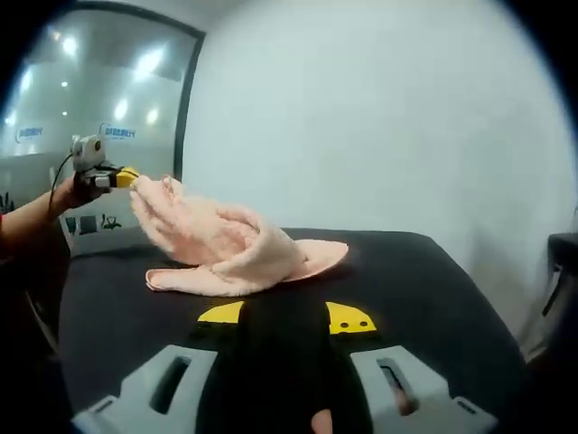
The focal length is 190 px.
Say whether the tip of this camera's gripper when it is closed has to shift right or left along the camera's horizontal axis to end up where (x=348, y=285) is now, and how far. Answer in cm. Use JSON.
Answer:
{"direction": "right", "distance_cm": 4.2}

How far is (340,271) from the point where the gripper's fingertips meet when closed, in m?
0.077

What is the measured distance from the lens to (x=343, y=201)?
0.613 meters

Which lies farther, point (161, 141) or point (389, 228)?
point (161, 141)

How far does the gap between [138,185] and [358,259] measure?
363 mm

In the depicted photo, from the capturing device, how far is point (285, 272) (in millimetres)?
163

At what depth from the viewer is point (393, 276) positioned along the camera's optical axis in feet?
0.553

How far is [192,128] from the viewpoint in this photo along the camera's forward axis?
3.334 ft

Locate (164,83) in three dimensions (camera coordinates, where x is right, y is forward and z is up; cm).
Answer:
(-82.5, 83.5, 88.8)

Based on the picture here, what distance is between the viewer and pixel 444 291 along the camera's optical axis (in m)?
0.160

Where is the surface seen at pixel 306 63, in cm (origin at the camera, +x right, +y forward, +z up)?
(7.2, 58.9, 62.0)

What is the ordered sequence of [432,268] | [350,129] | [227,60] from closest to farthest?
[432,268], [350,129], [227,60]

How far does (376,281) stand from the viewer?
161 mm

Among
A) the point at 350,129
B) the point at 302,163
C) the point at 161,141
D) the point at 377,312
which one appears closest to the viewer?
the point at 377,312

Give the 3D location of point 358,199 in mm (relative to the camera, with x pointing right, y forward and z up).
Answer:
(226, 585, 57)

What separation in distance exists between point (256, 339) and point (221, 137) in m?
0.970

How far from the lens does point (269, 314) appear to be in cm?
12.6

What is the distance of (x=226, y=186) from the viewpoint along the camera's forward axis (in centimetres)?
90.0

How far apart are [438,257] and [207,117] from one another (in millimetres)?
1194

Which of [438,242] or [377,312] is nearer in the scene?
[377,312]

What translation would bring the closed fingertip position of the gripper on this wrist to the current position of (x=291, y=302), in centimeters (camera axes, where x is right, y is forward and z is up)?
(-0.9, 1.4, -1.3)

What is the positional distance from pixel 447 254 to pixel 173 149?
4.544ft

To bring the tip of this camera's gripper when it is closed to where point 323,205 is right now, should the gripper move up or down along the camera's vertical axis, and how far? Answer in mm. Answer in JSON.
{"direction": "up", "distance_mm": 94}

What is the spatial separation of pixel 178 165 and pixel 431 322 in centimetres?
132.4

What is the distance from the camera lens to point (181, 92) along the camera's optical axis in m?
0.956

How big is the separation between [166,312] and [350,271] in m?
0.180

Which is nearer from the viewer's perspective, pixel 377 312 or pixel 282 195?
pixel 377 312
